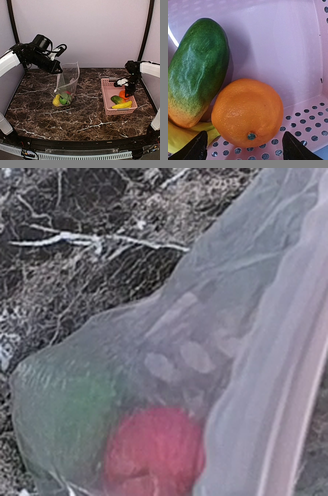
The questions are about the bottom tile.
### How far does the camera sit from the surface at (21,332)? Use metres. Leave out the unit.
0.399

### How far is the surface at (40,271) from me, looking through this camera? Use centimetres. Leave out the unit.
41.2

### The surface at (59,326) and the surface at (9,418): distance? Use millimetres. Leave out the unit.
83

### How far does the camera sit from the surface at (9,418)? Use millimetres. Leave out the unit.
381

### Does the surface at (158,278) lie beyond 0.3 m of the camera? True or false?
true

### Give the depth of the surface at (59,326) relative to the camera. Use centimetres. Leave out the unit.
40.0

